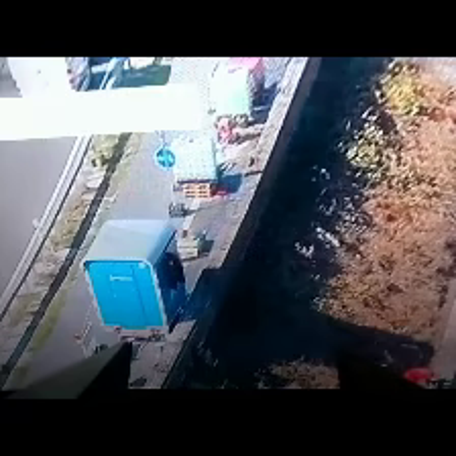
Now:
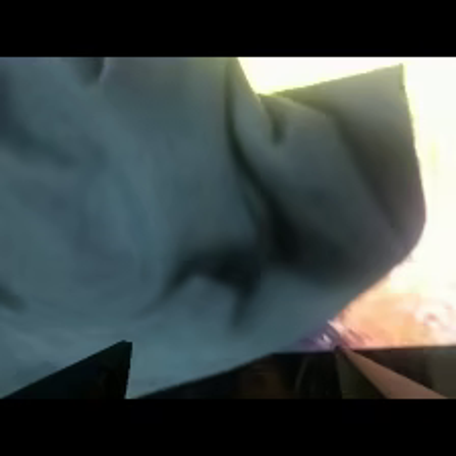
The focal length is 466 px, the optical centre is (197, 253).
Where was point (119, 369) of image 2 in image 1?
on the gripper
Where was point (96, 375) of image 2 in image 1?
on the gripper
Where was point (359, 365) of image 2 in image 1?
on the gripper
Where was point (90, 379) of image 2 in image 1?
on the gripper
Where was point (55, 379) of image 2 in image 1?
on the gripper
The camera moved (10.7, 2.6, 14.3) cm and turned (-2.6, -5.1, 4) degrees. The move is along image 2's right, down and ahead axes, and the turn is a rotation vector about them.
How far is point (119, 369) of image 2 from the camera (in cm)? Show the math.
Match in image 1: it moves with the camera, so can't triangulate
Depth ≈ 15.1 cm
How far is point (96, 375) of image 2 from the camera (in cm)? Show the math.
Match in image 1: it moves with the camera, so can't triangulate
Depth ≈ 13.4 cm
